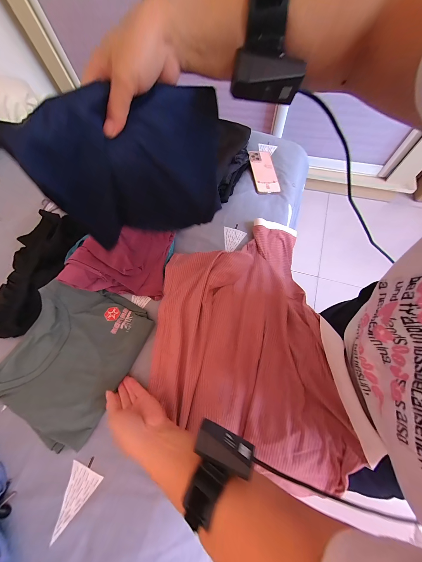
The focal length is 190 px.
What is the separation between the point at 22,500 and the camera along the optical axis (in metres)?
0.322

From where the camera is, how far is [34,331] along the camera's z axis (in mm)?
412

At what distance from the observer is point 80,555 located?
28.6 cm

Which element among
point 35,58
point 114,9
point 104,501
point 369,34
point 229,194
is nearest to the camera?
point 369,34

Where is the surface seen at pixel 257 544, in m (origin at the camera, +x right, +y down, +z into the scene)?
(0.044, 0.250, 0.183)

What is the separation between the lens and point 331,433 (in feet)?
1.110

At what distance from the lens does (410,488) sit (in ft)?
0.658

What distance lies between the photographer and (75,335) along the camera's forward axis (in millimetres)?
410

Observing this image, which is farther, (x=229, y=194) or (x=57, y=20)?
(x=57, y=20)

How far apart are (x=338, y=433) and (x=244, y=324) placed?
0.798 ft

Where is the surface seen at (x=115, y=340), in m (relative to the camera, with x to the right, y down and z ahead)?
(-0.201, 0.125, 0.406)

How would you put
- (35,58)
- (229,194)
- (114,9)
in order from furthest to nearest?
(35,58), (114,9), (229,194)

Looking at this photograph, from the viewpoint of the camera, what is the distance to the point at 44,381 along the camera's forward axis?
376mm

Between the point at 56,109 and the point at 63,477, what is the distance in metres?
0.540

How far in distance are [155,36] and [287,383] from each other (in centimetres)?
52.9

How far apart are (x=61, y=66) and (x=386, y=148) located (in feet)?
5.684

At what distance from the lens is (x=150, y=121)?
22.8 cm

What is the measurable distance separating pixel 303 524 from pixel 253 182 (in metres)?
0.665

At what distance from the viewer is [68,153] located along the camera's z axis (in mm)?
211

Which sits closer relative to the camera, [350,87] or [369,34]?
[369,34]

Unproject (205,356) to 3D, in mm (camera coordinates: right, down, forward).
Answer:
(-11, 146, 375)

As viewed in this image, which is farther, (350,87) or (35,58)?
(35,58)

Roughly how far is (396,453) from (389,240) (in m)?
1.561
